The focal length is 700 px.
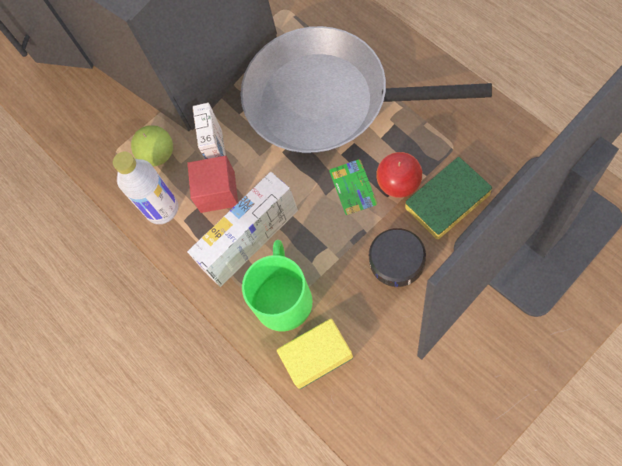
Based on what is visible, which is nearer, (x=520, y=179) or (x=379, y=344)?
(x=520, y=179)

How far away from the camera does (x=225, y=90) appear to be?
3.980ft

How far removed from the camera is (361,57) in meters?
1.18

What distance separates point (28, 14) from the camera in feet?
3.73

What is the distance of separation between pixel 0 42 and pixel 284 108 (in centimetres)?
57.3

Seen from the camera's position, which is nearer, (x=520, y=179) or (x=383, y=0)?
(x=520, y=179)

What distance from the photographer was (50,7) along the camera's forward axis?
3.648 ft

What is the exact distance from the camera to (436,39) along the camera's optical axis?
82.37 inches

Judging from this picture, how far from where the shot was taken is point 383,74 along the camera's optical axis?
1143 mm

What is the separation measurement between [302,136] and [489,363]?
470 mm

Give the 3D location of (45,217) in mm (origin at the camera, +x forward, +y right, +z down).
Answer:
(2032, -770, -44)

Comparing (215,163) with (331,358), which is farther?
(215,163)

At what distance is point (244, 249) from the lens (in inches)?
41.98

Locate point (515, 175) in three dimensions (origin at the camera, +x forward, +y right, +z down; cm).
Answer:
(109.3, 32.0, -9.0)

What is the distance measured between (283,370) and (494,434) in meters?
0.31

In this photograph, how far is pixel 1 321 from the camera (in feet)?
6.34

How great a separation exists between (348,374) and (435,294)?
42.7cm

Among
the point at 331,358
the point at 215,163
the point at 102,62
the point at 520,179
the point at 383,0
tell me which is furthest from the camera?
the point at 383,0

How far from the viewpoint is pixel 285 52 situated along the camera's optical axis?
3.972 ft

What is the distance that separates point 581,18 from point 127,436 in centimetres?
173.0

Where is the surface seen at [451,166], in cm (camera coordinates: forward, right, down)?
(109.2, 21.9, -10.4)

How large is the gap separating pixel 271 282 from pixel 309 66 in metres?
0.39

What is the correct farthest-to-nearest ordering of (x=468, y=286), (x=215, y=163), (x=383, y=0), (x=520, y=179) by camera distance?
1. (x=383, y=0)
2. (x=215, y=163)
3. (x=468, y=286)
4. (x=520, y=179)
